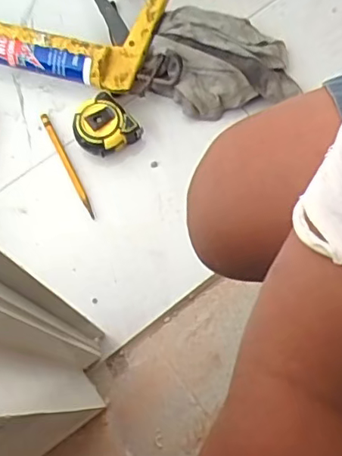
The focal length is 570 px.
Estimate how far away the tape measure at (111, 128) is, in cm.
72.1
